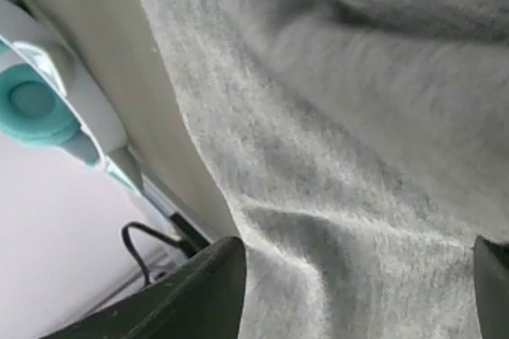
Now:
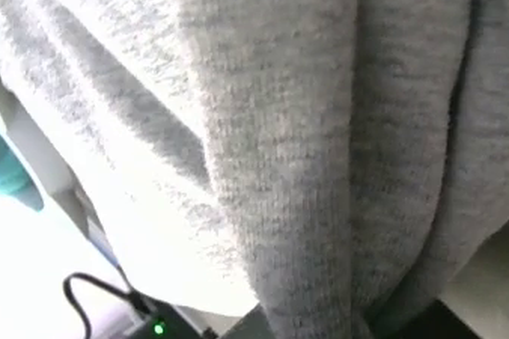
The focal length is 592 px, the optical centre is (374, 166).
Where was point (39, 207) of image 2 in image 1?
[92, 160]
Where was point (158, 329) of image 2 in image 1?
hidden
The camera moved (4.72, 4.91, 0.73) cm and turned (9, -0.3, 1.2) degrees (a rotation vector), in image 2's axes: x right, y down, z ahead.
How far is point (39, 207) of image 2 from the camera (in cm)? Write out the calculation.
Match in image 1: (92, 160)
Lens distortion: small
With the camera's turn undone = (92, 160) rotated by (-9, 0.3, -1.2) degrees = (93, 259)
Shift in x = 93 - 39 = 54 px
Pixels from centre = 93 - 374 = -281 px
Depth = (focal length · move right - pixels from centre · move ahead) / shift = (592 · 4.72 - (-281) · 0.73) / 54 = (2794.24 - (-205.13)) / 54 = 2999.37 / 54 = 55.5 cm
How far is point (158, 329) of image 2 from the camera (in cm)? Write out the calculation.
Match in image 1: hidden, so can't triangulate
Depth by eye ≈ 50.9 cm
